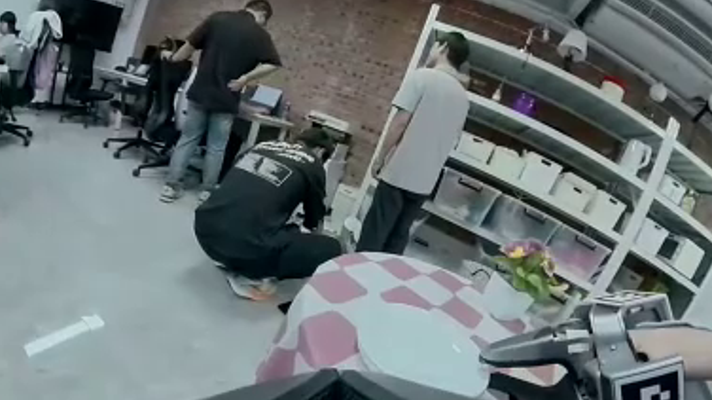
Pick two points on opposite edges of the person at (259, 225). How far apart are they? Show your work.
True span ≈ 62.7 cm
Opposite edges: (212, 260), (325, 177)
Span in pixels = √((325 - 212)² + (260 - 177)²) = 140 px
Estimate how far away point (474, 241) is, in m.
2.451
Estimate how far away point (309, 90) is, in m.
2.750
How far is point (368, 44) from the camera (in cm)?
247.4
